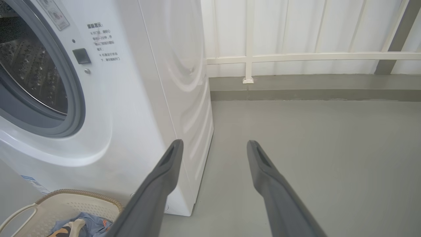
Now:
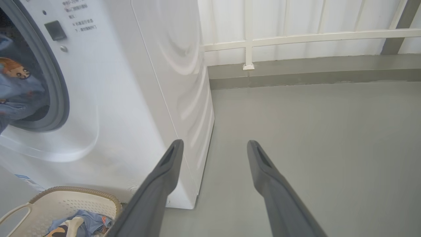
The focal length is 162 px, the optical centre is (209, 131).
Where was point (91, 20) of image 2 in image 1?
[116, 53]
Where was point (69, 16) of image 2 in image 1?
[97, 49]
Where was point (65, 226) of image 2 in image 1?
[69, 227]
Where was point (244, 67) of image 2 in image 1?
[243, 81]
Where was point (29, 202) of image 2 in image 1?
[36, 203]
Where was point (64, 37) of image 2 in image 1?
[89, 62]
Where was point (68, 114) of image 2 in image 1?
[83, 123]
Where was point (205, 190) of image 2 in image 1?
[202, 198]
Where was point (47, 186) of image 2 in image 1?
[52, 188]
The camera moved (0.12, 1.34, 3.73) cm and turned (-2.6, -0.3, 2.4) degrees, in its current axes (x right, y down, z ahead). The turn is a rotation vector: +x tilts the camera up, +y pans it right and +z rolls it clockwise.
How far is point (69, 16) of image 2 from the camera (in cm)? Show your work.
In image 1: (97, 49)
Lens distortion: too large to triangulate
Estimated depth ≈ 17.1 cm
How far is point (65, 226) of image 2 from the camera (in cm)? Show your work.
In image 1: (69, 227)
Lens distortion: too large to triangulate
Estimated depth ≈ 39.7 cm
